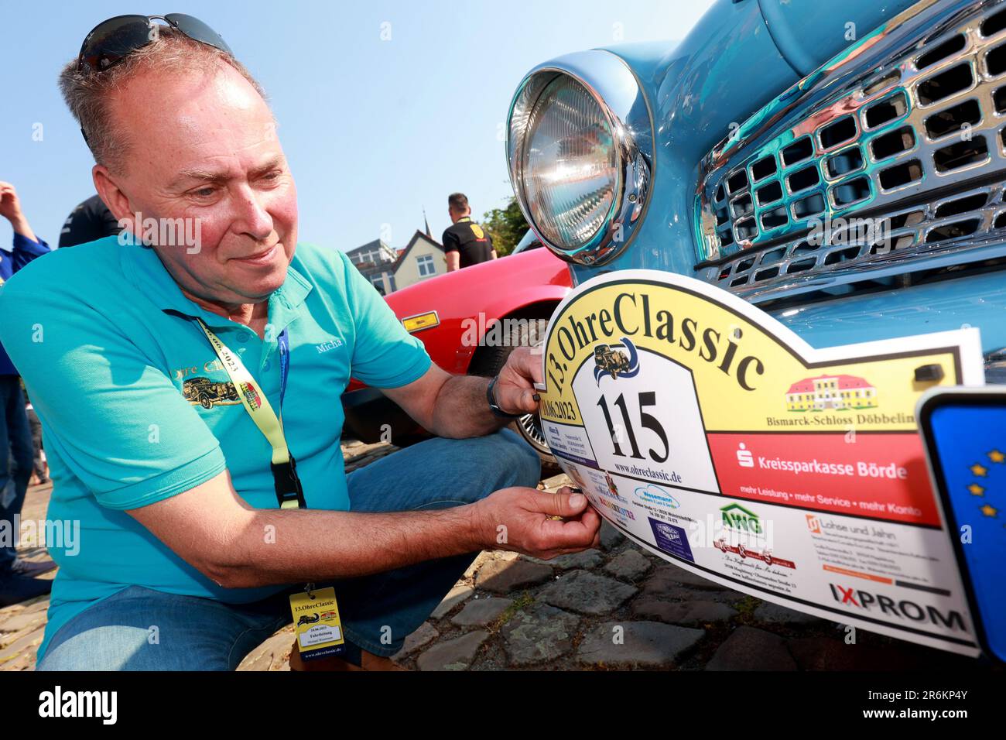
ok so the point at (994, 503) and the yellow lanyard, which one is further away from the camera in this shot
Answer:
The yellow lanyard
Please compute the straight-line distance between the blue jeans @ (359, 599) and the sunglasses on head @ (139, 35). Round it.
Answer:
0.59 metres
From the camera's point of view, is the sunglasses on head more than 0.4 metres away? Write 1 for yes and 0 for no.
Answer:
1
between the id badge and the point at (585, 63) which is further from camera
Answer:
The id badge
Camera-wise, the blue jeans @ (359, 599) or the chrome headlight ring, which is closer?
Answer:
The chrome headlight ring
